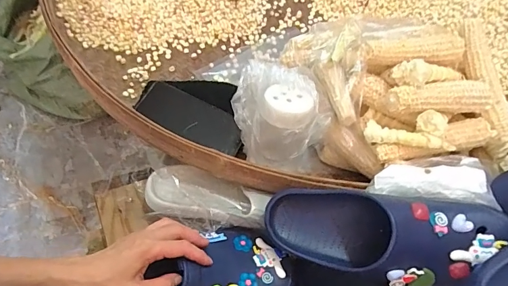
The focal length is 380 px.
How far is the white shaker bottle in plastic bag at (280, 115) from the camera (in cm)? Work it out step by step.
Edge pixels: (275, 60), (275, 169)
True size ≈ 14.8 cm
Size in pixels = 169 - 60 = 109 px
Depth = focal length · true size / size in pixels = 380 · 14.8 / 109 = 51.6 cm
